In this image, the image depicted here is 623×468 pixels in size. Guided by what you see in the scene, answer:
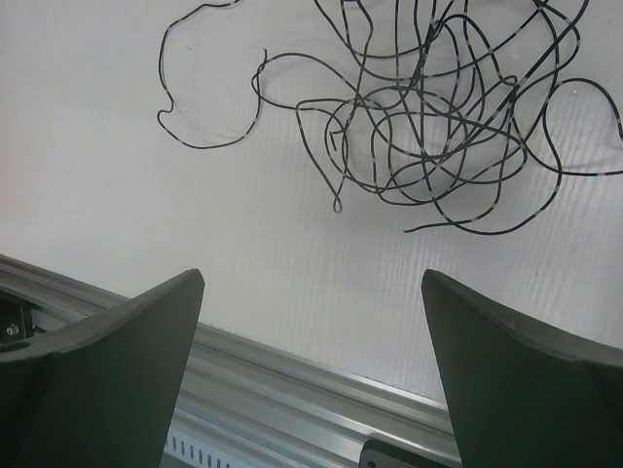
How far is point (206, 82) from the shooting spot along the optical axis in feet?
0.93

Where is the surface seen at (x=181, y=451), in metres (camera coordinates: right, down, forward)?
(-0.136, 0.220, 0.390)

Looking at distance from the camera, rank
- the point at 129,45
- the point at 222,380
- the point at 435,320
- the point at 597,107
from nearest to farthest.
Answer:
the point at 435,320
the point at 597,107
the point at 129,45
the point at 222,380

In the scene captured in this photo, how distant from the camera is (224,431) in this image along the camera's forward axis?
35.6 cm

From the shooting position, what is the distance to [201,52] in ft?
0.91

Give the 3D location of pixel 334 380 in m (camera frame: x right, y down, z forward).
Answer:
(0.017, 0.111, 0.297)

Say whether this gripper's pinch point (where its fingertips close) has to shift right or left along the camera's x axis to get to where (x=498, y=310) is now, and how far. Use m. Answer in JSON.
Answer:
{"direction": "right", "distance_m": 0.051}

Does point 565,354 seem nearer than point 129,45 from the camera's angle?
Yes

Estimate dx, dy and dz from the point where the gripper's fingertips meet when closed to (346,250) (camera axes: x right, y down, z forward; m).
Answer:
(0.025, -0.010, 0.118)

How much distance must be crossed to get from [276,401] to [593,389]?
29.7 cm

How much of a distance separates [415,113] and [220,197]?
15.8cm

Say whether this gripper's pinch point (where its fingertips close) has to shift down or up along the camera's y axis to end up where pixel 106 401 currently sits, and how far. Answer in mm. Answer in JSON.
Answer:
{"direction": "down", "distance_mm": 18}

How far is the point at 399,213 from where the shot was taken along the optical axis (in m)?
0.25

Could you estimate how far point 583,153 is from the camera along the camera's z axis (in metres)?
0.20

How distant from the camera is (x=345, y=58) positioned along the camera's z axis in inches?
9.40

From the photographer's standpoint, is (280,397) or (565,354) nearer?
(565,354)

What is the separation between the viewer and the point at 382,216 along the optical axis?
0.25m

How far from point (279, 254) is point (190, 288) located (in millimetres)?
152

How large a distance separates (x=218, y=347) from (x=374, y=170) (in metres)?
0.21

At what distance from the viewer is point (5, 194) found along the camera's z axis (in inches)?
16.32

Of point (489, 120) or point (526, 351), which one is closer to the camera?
point (526, 351)

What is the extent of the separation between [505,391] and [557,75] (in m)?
0.18

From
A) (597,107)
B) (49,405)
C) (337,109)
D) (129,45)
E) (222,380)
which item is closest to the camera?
(49,405)

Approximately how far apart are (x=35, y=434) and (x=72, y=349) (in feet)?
0.05

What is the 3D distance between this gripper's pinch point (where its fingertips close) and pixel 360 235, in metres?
0.12

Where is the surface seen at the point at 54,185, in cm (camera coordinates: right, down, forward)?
(-25.9, -5.4, 37.9)

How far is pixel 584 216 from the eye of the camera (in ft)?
0.68
